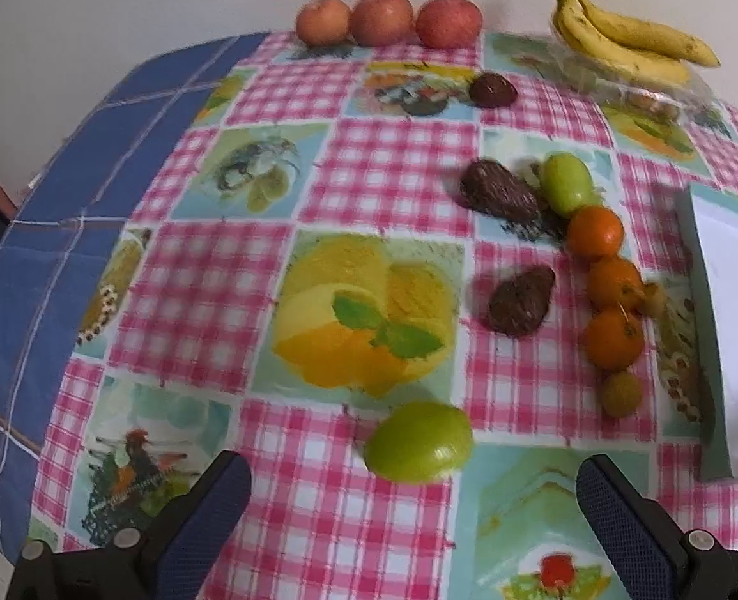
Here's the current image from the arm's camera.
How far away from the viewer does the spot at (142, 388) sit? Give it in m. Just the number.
0.221
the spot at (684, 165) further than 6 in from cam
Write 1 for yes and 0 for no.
1
